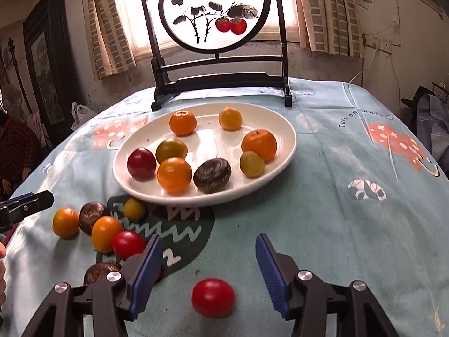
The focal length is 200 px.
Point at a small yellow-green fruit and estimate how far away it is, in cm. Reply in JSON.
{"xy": [134, 209], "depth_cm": 20.2}
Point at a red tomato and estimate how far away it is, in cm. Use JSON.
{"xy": [213, 297], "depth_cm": 11.7}
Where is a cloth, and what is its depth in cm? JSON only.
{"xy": [325, 222], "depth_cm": 16.6}
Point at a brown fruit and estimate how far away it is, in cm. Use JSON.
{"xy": [92, 213], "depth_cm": 20.6}
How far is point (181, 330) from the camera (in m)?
0.119
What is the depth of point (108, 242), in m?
0.170
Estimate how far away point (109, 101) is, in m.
1.297
